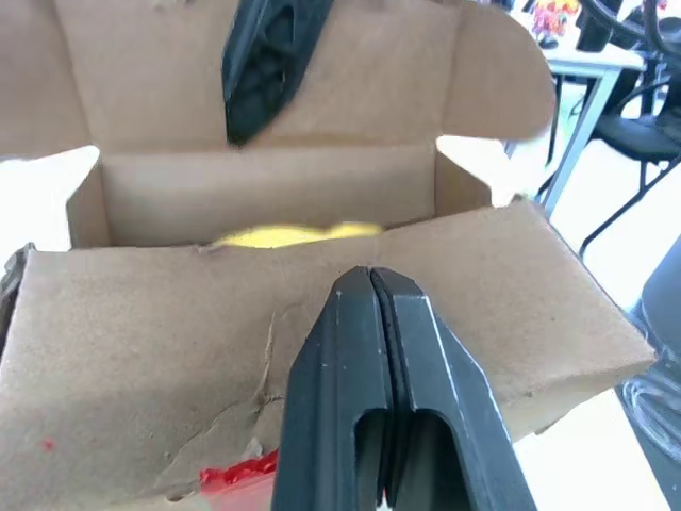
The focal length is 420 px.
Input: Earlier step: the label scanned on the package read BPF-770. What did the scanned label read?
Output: The scanned label read BPF-770.
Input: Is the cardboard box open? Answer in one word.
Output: Yes
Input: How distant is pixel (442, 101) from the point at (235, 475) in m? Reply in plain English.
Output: approx 0.178 m
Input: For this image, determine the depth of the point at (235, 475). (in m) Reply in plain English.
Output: Around 0.080 m.
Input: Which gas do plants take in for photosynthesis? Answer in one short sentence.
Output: Plants take in carbon dioxide for photosynthesis.
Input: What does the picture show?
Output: A black gripper is in front of an open brown cardboard box with something yellow inside, with a table and a chair in the background.
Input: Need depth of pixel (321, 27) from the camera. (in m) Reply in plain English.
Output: I'd estimate 0.141 m.
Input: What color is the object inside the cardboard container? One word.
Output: Yellow
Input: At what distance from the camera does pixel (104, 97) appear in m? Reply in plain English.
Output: It's roughly 0.167 m from the lens.
